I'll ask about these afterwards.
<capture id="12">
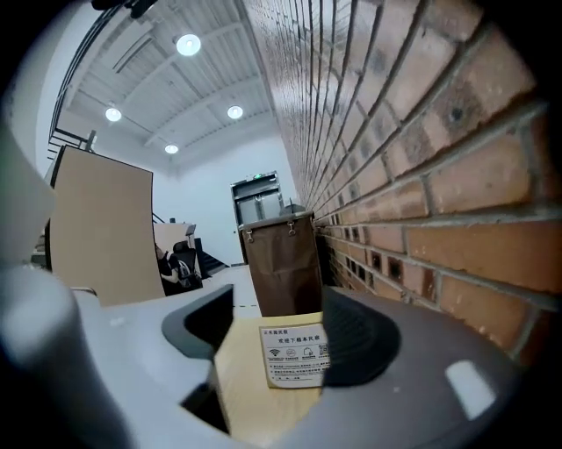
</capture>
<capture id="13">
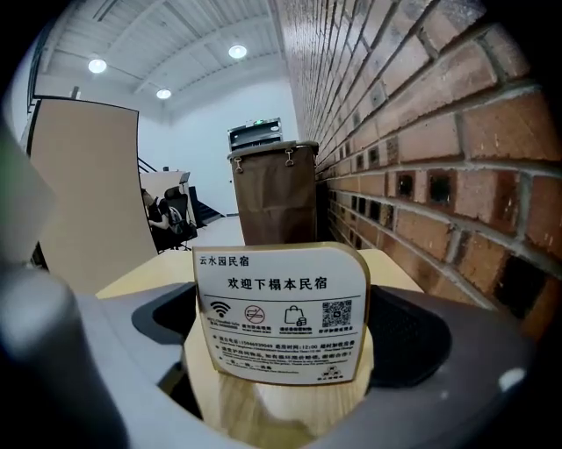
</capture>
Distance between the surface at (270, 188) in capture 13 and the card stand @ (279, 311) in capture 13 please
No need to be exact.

52 centimeters or so.

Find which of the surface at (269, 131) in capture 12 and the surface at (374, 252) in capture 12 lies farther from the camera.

The surface at (269, 131) in capture 12 is farther.

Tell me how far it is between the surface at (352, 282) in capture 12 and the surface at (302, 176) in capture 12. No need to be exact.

The distance is about 127 centimeters.

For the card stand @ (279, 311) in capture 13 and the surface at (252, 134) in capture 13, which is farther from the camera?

That's the surface at (252, 134) in capture 13.

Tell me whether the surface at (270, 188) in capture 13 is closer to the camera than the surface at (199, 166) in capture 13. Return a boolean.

true

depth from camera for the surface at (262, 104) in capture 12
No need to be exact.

Somewhere near 417 centimeters.

